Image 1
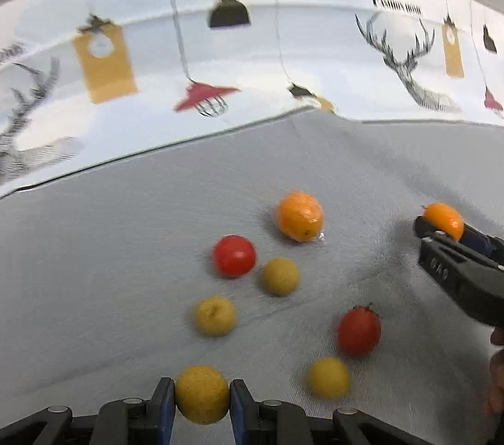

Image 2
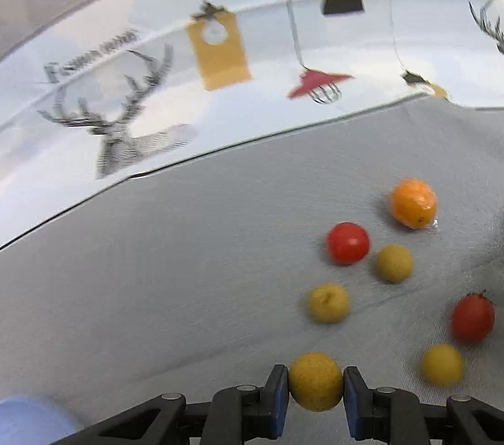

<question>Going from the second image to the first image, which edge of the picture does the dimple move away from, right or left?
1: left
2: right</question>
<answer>2: right</answer>
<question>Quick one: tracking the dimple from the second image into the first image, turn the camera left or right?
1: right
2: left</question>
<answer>2: left</answer>
